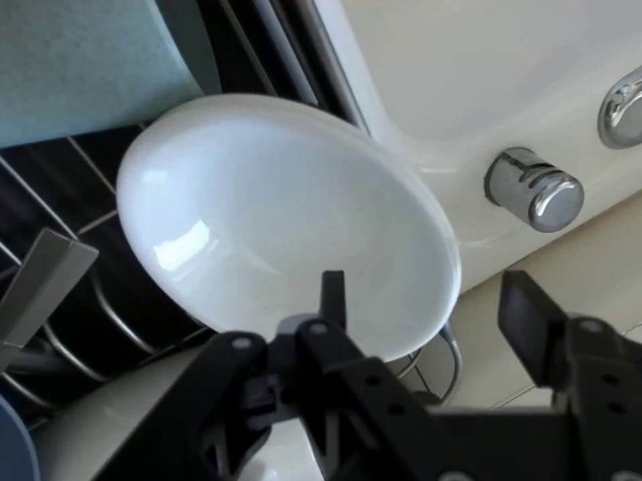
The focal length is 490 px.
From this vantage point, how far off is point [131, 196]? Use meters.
about 0.171 meters
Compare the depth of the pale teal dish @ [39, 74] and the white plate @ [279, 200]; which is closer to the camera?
the pale teal dish
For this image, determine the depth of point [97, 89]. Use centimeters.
about 14.7 centimeters
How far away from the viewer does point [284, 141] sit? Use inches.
about 6.0 inches
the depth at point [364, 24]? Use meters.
about 0.288 meters
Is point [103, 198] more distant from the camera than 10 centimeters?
yes
